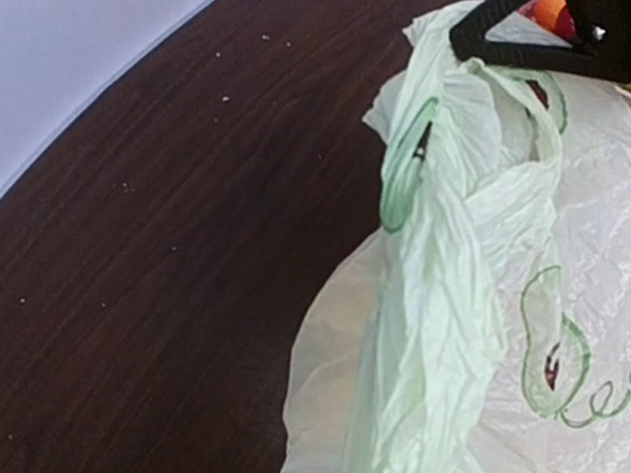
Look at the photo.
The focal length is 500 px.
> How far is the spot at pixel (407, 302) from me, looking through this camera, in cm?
Somewhere near 11.7cm.
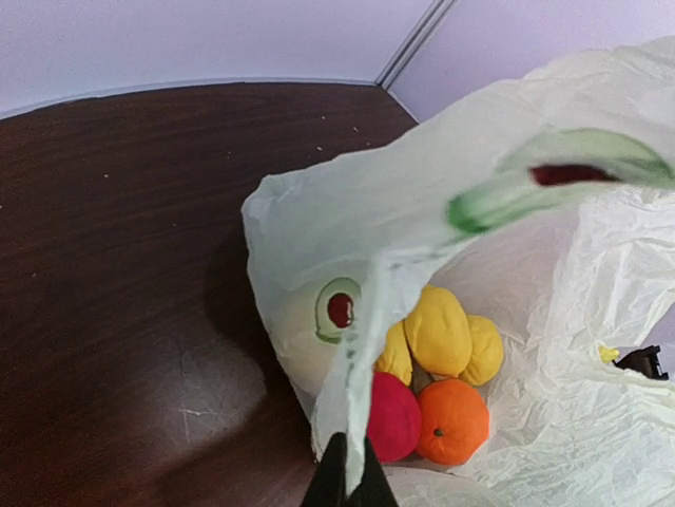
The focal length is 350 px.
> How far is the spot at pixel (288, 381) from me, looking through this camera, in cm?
Somewhere near 27.7cm.
